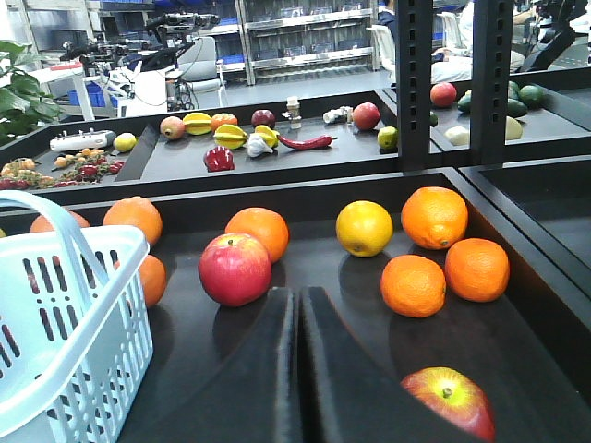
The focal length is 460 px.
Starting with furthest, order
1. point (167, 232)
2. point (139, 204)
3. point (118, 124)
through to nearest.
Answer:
point (118, 124) → point (167, 232) → point (139, 204)

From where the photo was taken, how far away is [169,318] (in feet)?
2.000

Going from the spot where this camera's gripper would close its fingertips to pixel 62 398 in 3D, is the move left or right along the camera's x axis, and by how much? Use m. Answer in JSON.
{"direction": "left", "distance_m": 0.172}

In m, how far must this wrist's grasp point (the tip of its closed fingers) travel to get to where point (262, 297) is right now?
0.515

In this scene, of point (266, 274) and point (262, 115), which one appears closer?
point (266, 274)

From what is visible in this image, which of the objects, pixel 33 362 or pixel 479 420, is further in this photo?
pixel 33 362

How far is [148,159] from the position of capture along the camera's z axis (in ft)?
4.427

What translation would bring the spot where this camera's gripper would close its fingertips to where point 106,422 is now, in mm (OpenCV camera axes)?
(-159, 150, 277)

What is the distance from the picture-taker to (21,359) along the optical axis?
521 millimetres

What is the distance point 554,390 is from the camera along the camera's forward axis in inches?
16.70

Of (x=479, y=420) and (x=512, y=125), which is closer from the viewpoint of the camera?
(x=479, y=420)

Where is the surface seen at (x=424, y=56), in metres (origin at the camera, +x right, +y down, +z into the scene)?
(0.213, -0.252, 0.760)

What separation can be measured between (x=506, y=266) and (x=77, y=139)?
1337 mm

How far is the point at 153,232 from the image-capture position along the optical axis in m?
0.776

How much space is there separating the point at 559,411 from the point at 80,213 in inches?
30.42

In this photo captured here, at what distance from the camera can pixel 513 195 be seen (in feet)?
2.633

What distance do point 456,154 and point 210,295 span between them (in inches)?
21.79

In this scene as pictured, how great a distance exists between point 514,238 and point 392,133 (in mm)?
639

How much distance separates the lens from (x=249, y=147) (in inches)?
48.43

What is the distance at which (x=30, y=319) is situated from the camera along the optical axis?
52.2 centimetres

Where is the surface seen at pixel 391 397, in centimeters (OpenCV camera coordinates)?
(1.5, 2.9, 7.2)

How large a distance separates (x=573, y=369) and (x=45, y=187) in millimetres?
1130

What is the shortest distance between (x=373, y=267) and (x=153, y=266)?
307mm

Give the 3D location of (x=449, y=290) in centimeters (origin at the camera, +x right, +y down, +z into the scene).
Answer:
(19.7, 10.2, 59.0)

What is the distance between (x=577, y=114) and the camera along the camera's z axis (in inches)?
47.10

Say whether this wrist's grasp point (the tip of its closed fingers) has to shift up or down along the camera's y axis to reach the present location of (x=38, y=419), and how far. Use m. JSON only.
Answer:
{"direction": "down", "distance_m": 0.105}

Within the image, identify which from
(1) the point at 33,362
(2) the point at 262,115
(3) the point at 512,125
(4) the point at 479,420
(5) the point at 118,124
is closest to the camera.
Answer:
(4) the point at 479,420
